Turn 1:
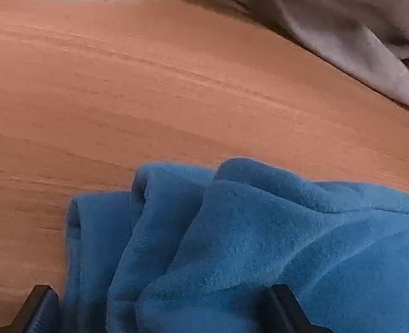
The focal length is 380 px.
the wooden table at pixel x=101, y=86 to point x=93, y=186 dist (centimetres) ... 6
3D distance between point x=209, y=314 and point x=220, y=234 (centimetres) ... 2
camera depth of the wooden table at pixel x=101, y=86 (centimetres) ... 18
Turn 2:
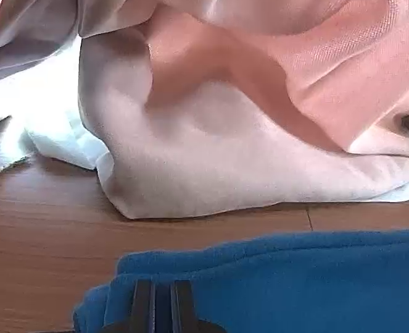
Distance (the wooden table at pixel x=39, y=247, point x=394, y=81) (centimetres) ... 29
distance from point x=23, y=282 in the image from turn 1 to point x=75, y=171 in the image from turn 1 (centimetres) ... 5
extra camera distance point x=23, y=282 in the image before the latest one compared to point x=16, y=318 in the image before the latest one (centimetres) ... 3
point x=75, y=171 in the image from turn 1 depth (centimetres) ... 15
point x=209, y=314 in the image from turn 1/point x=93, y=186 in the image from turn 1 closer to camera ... point x=209, y=314 in the image from turn 1
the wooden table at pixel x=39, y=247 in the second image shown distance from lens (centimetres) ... 23
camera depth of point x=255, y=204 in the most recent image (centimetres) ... 28
